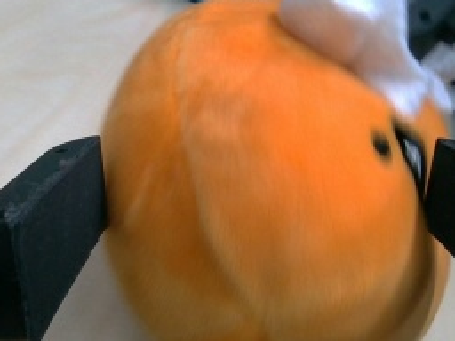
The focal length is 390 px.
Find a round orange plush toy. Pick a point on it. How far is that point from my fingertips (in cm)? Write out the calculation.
Where the fingertips would meet: at (263, 155), depth ≈ 11.4 cm
Round orange plush toy: at (274, 247), depth ≈ 8.2 cm
Ahead = object depth - fingertip depth = 8.2 - 11.4 = -3.2 cm
Right of the fingertips ≈ 0.0 cm
Down from the fingertips ≈ 1.8 cm
Straight-line distance = sqrt(ahead^2 + right^2 + down^2) = sqrt((-3.2)^2 + 0.0^2 + 1.8^2) = 3.7 cm
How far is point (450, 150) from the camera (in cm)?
8.3
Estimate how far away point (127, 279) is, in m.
0.09
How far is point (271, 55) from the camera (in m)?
0.10
